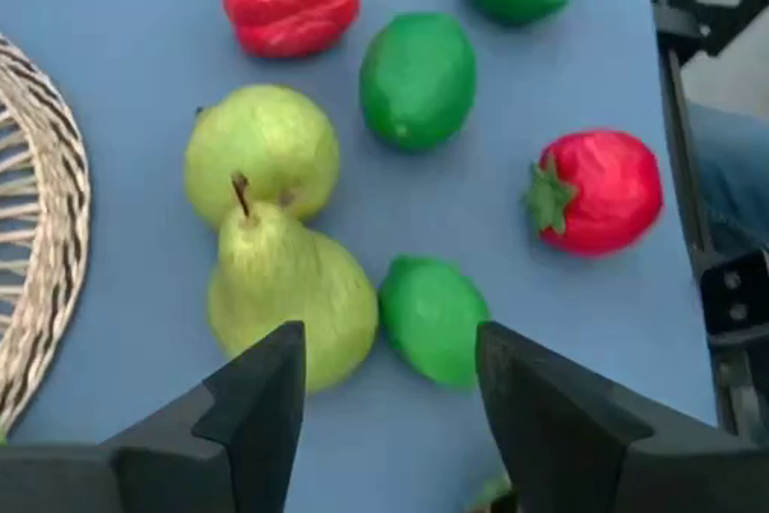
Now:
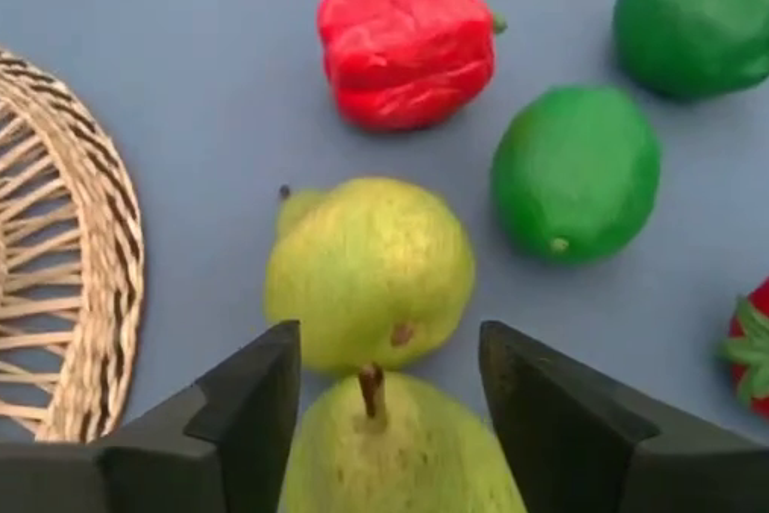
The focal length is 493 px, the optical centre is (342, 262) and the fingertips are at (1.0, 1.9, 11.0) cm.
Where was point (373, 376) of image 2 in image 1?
[241, 182]
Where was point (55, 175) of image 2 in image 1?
[2, 108]
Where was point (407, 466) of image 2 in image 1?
[272, 246]
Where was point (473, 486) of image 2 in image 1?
[327, 271]
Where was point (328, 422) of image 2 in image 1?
[225, 230]
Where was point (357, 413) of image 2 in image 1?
[240, 218]
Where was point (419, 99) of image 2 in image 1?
[301, 30]
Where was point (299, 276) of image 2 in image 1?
[204, 157]
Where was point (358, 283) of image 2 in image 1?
[246, 155]
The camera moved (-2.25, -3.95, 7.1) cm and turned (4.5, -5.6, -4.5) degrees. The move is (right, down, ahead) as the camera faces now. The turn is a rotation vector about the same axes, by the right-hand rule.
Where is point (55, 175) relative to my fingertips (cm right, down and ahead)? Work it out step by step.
In image 1: (2, 108)
Lens distortion: small
With the camera's turn undone = (2, 108) rotated by (-4.5, 5.6, 4.5) degrees = (86, 135)
Parallax in y = 135 - 175 = -40 px
Pixels from centre = 135 - 262 = -127 px
Depth = (focal length * move down - pixels from centre * move ahead) / parallax = (493 * (-3.95) - (-127) * 7.1) / (-40) = (-1947.35 - (-901.7)) / (-40) = -1045.65 / (-40) = 26.1 cm
Right of the camera ≈ -15.3 cm
Down from the camera ≈ -4.7 cm
From the fingertips = (right, down, depth) - fingertips = (-15.3, -4.7, 26.1) - (1.0, 1.9, 11.0) = (-16.3, -6.6, 15.1) cm
Between the fingers? no
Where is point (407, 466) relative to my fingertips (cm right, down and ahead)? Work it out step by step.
In image 1: (272, 246)
Lens distortion: small
With the camera's turn undone = (272, 246) rotated by (-4.5, 5.6, 4.5) degrees = (321, 281)
Parallax in y = 281 - 466 = -185 px
Pixels from centre = 281 - 262 = 19 px
Depth = (focal length * move down - pixels from centre * move ahead) / parallax = (493 * (-3.95) - 19 * 7.1) / (-185) = (-1947.35 - 134.9) / (-185) = -2082.25 / (-185) = 11.3 cm
Right of the camera = (x - centre x) * depth / focal length = (407 - 342) * 11.3 / 493 = 1.5 cm
Down from the camera = (y - centre y) * depth / focal length = (466 - 262) * 11.3 / 493 = 4.7 cm
From the fingertips = (right, down, depth) - fingertips = (1.5, 4.7, 11.3) - (1.0, 1.9, 11.0) = (0.5, 2.8, 0.3) cm
Between the fingers? no
